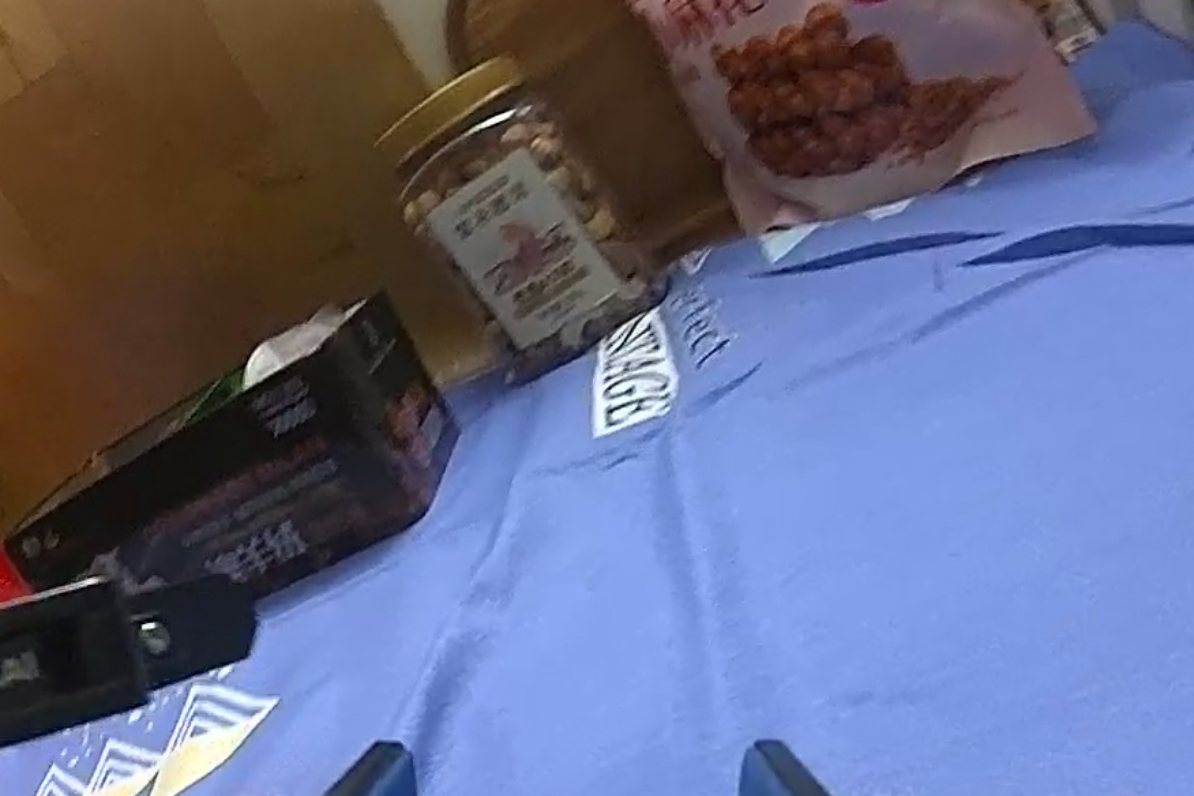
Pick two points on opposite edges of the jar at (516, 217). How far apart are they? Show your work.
True size ≈ 8.4 cm
Opposite edges: (450, 261), (588, 170)
Size in the image = √((588 - 450)² + (261 - 170)²) = 165 px
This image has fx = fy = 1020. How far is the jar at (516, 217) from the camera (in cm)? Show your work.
Depth = focal length × true size / size in the image = 1020 × 8.4 / 165 = 51.9 cm
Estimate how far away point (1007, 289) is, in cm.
32.5
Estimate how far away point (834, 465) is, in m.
0.29
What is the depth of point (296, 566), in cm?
43.7
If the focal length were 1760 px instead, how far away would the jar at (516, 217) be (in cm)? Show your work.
Depth = focal length × true size / size in the image = 1760 × 8.4 / 165 = 89.6 cm
